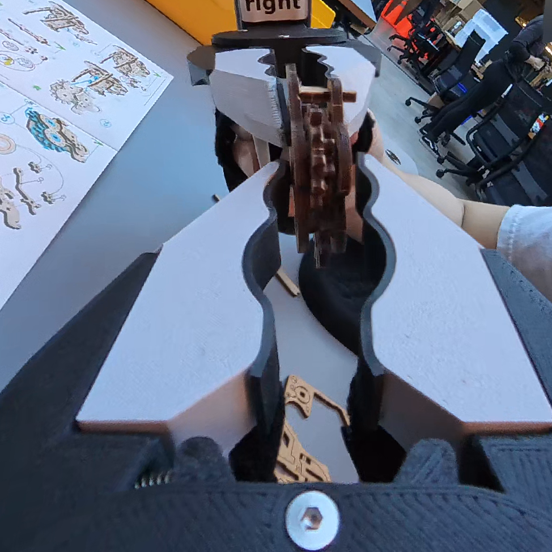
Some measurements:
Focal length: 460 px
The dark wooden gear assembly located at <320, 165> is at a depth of 4.5 in.
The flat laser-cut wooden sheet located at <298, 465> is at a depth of 10.8 in.
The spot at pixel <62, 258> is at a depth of 10.3 in.
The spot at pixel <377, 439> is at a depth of 11.8 in.
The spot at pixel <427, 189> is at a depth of 17.9 in.
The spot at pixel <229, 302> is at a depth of 3.4 in.
